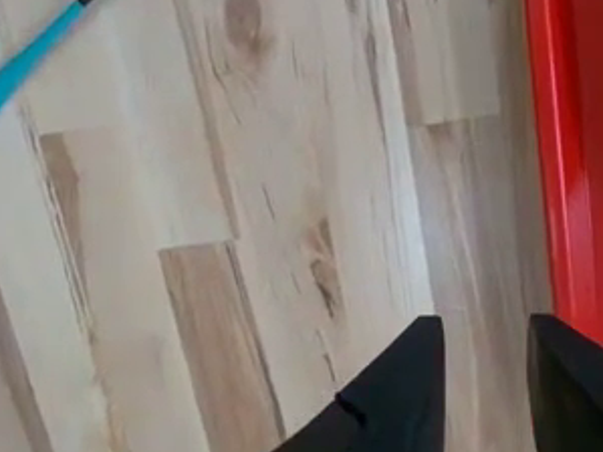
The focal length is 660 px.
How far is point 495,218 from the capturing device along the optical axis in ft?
0.99

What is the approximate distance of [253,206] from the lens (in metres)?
0.33

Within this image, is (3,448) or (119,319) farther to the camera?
(3,448)

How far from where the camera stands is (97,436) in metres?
0.39

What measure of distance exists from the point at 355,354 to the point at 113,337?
128mm

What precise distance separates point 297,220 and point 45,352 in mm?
159

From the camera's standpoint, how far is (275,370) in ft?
1.15

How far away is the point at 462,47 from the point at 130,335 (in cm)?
22.5

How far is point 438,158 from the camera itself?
0.30m

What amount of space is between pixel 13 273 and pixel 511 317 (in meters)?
0.26

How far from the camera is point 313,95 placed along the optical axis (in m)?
0.31

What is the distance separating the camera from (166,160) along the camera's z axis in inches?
13.17

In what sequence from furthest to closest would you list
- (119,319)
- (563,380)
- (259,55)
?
(119,319) > (259,55) > (563,380)

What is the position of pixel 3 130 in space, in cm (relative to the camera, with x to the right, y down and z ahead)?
(-14.2, -4.7, 35.0)

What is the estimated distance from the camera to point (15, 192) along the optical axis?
14.09 inches

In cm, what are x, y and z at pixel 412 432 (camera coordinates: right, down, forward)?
(1.1, 2.1, 6.5)

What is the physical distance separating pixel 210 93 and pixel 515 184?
15.0 centimetres

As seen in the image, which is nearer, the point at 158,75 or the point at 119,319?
the point at 158,75

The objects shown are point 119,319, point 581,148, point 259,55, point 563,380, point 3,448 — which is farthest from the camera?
point 3,448

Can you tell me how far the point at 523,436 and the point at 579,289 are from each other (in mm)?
91

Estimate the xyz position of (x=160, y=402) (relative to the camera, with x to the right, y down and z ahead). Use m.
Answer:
(-0.073, 0.095, 0.372)

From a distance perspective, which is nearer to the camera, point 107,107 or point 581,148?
point 581,148

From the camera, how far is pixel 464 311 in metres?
0.32
